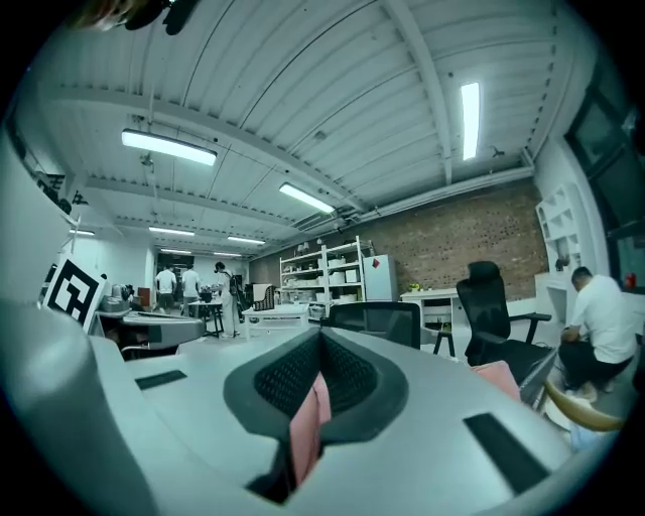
Which object, the point at (438, 151) or the point at (300, 286), has more distance to the camera? -> the point at (300, 286)
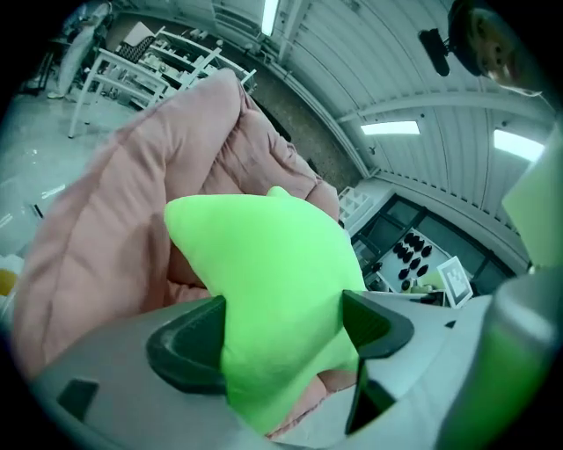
Which object, the point at (327, 114) or the point at (369, 170), has more distance to the camera? -> the point at (369, 170)
